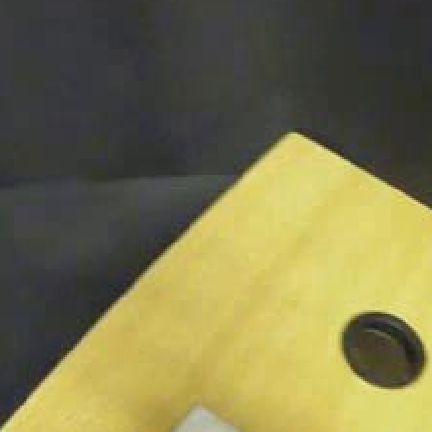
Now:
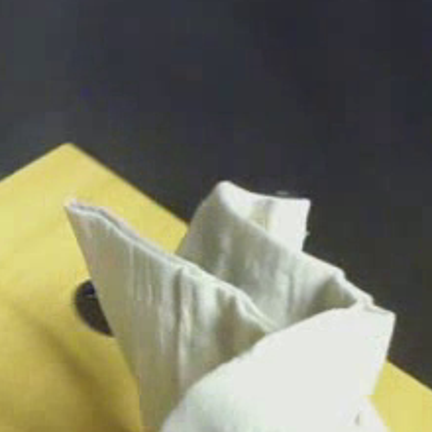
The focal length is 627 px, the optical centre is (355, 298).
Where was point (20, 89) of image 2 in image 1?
[230, 75]
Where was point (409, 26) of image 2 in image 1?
out of view
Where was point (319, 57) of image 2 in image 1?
out of view
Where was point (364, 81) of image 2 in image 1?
out of view
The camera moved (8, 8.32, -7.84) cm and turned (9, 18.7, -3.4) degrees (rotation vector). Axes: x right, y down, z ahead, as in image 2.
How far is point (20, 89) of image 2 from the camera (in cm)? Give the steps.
In image 1: (230, 75)
Lens distortion: too large to triangulate
Estimated depth ≈ 45.3 cm
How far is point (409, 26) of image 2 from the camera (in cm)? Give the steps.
In image 1: out of view, so can't triangulate
Estimated depth ≈ 36.3 cm
